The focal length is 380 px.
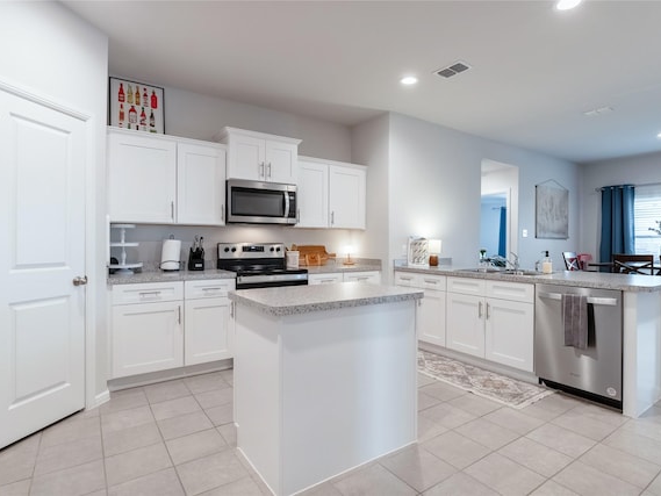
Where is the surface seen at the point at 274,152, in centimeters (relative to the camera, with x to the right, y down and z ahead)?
(-58, -100, 397)

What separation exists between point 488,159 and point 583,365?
11.8 feet

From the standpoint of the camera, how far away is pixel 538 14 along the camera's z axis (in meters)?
2.48

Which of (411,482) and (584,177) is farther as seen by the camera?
(584,177)

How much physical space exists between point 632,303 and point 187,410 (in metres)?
3.12

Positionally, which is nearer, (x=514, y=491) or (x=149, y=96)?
(x=514, y=491)

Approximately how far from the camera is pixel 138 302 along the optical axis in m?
3.03

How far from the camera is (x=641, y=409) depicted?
2.52m

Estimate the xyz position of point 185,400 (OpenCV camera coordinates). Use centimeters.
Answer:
(-108, 114, 285)

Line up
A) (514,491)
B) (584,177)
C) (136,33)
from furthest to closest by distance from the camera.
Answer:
1. (584,177)
2. (136,33)
3. (514,491)

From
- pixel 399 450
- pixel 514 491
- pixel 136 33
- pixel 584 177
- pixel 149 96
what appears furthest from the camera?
pixel 584 177

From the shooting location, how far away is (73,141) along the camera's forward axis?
256 centimetres

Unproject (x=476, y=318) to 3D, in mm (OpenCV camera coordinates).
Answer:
(1371, 663, 3494)

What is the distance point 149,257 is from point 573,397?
12.5 feet

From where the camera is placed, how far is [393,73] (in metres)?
3.41

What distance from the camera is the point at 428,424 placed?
7.87ft

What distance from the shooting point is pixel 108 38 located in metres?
2.90

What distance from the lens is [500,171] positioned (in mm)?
6330

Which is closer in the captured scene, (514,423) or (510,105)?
(514,423)

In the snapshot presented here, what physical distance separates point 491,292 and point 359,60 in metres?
2.32

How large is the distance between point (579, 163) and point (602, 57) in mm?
4691

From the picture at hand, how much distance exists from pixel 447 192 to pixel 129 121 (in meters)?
3.74

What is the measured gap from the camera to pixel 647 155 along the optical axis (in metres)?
6.27
